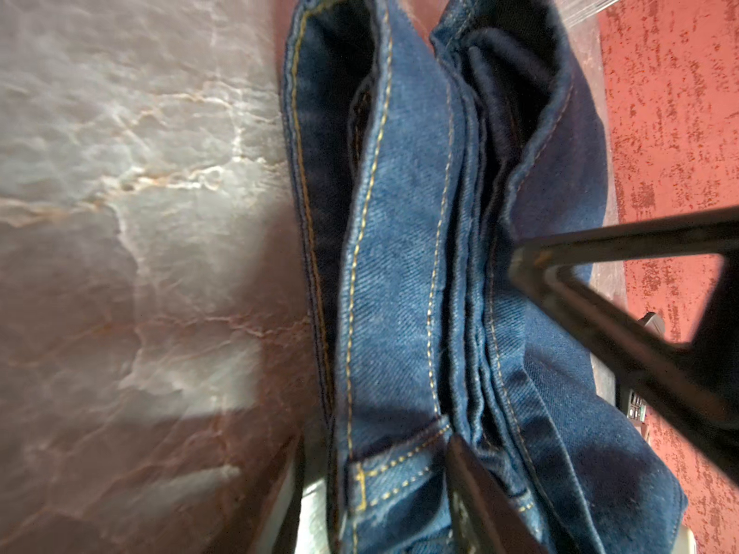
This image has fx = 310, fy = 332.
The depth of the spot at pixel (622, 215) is 22.2in.
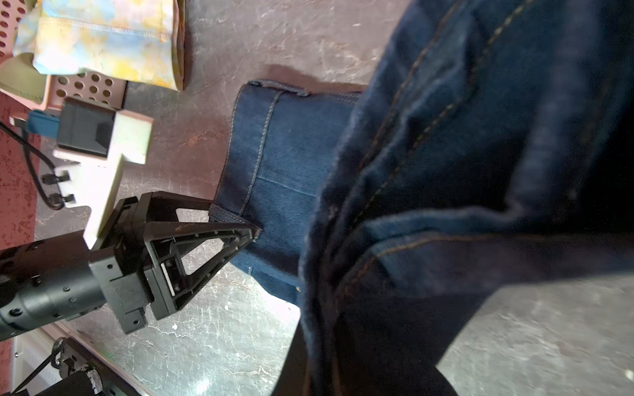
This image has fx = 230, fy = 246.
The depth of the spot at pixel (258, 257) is 8.8in.
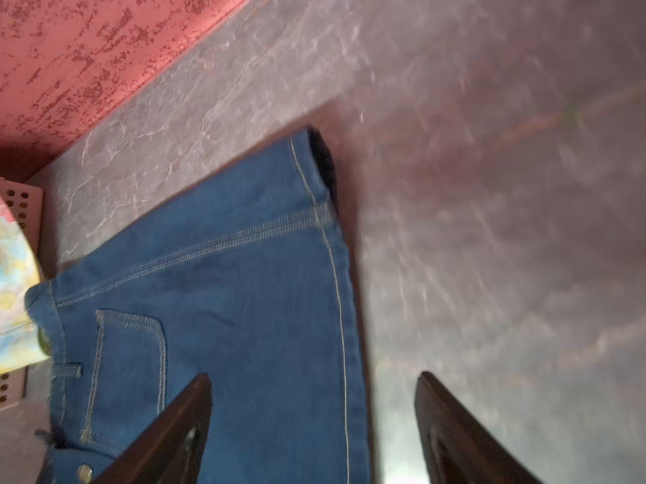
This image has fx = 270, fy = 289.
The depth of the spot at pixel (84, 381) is 11.9in.
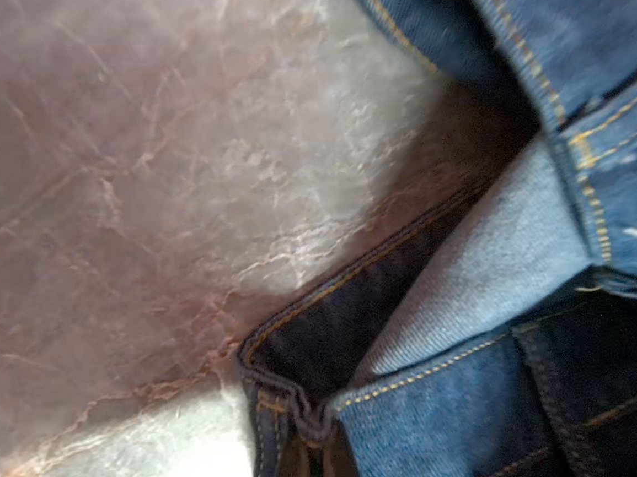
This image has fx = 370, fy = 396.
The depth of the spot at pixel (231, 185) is 4.6in.
